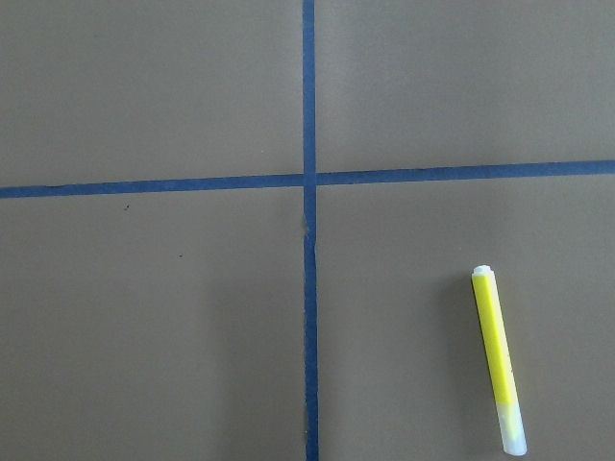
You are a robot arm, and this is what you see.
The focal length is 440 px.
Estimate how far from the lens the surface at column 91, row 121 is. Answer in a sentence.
Its depth is about 39.9 cm.

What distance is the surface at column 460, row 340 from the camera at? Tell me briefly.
About 33.7 cm from the camera.

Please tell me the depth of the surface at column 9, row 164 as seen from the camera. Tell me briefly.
About 40.7 cm from the camera.

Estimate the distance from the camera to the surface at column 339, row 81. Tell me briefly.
Depth: 36.9 cm.

